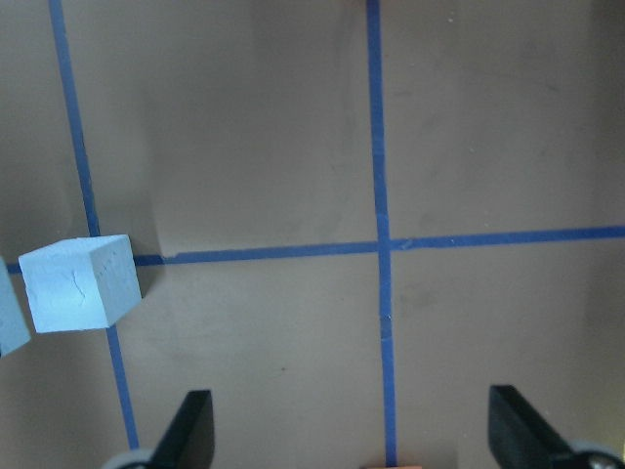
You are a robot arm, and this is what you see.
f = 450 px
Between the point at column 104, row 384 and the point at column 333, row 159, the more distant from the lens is the point at column 104, row 384.
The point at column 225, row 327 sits 42cm from the camera.
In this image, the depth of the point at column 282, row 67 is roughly 36cm.
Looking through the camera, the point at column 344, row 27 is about 35cm away.
